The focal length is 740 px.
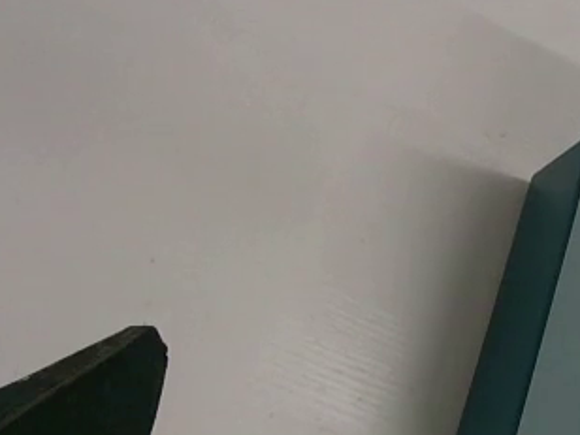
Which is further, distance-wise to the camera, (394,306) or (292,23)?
(292,23)

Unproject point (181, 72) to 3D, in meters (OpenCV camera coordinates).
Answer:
(-0.063, -0.087, 0.467)

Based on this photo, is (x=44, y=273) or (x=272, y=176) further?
(x=272, y=176)

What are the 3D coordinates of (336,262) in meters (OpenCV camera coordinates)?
(0.028, 0.027, 0.446)

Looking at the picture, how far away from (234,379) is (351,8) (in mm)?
255

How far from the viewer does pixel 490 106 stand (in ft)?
1.631

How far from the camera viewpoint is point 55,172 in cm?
43.6

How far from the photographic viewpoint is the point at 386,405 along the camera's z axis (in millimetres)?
424

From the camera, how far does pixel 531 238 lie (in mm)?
440

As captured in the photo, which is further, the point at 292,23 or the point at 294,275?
the point at 292,23

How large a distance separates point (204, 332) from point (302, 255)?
0.072m

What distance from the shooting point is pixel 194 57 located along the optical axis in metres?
0.472

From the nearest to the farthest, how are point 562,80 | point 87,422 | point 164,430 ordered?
point 87,422 → point 164,430 → point 562,80

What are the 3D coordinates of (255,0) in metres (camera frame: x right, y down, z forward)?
(-0.021, -0.138, 0.490)

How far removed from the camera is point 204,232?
43.8 centimetres

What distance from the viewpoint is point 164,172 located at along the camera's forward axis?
44.6cm

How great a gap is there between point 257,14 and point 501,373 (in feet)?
0.893

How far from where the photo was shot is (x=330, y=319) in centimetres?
43.5

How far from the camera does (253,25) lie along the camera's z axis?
48.5 centimetres

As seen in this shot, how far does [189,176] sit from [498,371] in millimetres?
213

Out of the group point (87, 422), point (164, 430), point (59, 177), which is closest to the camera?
point (87, 422)

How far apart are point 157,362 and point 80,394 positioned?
0.114ft

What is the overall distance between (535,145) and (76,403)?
435 mm
